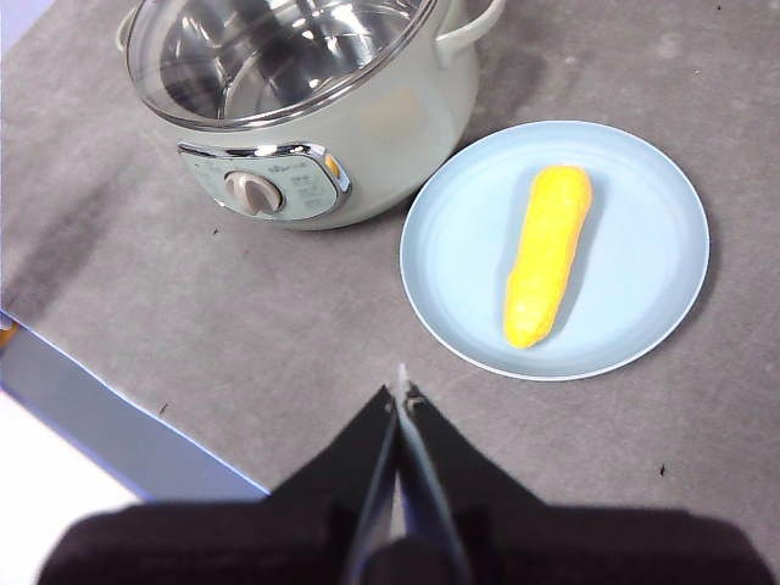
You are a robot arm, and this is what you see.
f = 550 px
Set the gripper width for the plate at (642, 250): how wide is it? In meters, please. That'd be about 0.197 m.
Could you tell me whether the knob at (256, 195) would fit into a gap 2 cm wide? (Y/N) N
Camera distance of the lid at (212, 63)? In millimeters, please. Its depth is about 427 mm.
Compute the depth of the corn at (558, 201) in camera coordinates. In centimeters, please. 36.1 cm from the camera.
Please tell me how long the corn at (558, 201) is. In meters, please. I make the corn at (558, 201) about 0.127 m.
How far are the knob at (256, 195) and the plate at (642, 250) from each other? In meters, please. Looks like 0.257 m.
